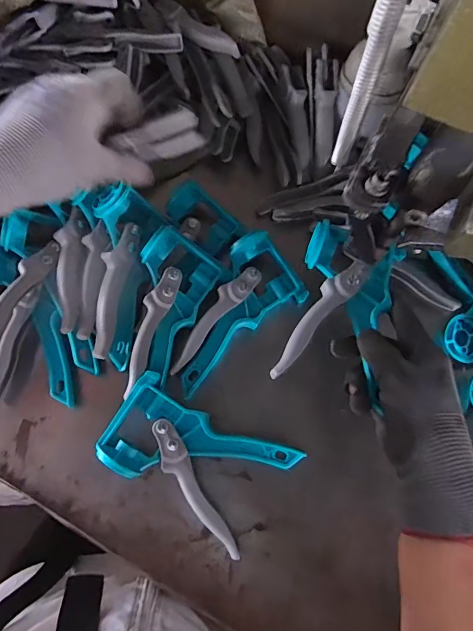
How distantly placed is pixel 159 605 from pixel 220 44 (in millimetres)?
539

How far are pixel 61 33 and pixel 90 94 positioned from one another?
0.254m

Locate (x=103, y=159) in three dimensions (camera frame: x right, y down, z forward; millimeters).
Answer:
(-98, -114, 297)

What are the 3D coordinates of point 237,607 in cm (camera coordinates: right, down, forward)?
(0.0, 24.2, 33.4)

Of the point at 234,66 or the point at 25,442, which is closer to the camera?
the point at 25,442

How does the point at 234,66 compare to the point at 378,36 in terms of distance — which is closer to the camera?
the point at 378,36

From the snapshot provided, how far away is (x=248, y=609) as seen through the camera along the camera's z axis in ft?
1.094

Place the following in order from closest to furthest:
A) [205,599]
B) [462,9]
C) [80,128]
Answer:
[462,9], [80,128], [205,599]

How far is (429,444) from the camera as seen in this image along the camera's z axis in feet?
0.887

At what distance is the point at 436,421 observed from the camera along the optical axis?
0.898 feet

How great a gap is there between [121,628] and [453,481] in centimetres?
27.0

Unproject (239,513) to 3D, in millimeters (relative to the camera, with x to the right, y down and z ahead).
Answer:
(3, 176, 359)

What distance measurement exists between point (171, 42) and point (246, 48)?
0.286 feet

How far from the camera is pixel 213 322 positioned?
39.0 centimetres

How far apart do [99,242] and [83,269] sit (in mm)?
30

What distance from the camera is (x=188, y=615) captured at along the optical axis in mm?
353

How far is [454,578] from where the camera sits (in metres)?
0.251

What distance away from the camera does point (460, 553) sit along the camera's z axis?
25.2 centimetres

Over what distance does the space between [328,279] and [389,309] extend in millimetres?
58

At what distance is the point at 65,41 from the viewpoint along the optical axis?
1.472ft

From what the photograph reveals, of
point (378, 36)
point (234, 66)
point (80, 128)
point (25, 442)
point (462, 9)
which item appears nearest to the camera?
point (462, 9)

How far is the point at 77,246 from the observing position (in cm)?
38.6

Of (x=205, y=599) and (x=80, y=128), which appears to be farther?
(x=205, y=599)
